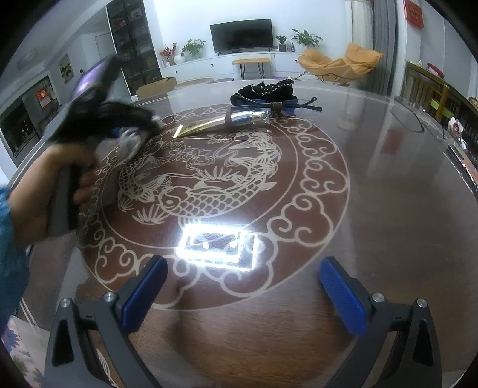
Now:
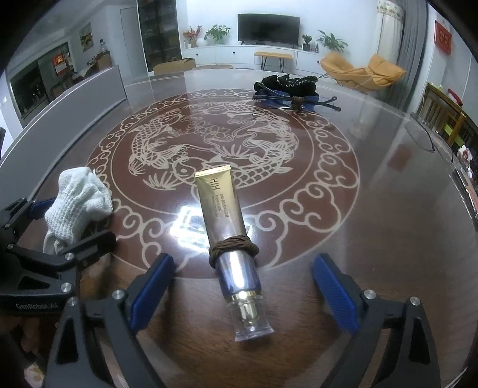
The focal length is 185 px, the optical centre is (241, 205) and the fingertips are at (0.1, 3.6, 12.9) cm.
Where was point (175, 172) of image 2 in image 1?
[162, 205]
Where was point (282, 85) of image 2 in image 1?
[258, 94]
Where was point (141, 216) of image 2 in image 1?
[135, 253]
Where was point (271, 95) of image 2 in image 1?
[249, 105]
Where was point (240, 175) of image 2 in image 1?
[224, 199]
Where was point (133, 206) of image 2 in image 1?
[126, 243]
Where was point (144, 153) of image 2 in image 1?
[130, 188]
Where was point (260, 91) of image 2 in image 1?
[238, 102]
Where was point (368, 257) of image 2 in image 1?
[367, 262]
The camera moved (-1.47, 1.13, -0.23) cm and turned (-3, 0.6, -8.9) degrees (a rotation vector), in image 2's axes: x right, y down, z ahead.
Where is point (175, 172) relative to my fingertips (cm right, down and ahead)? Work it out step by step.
In image 1: (162, 205)
Lens distortion: too large to triangulate
Depth: about 18.6 cm
Right of the camera: about -7.0 cm
Down from the camera: about -3.5 cm
From the fingertips = (right, down, depth) - fingertips = (-7.0, -3.5, 18.6) - (0.1, 3.6, 12.9) = (-7.1, -7.1, 5.7) cm
Is that point where the fingertips would close? no
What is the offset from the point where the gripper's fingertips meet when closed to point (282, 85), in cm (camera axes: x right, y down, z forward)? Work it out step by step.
In image 1: (258, 94)
Lens distortion: too large to triangulate
Depth: about 24.7 cm
Right of the camera: about 6.7 cm
Down from the camera: about -19.6 cm
From the fingertips = (right, down, depth) - fingertips = (6.7, -19.6, 24.7) - (0.1, 3.6, 12.9) = (6.6, -23.2, 11.8) cm
Is that point where the fingertips would close? no
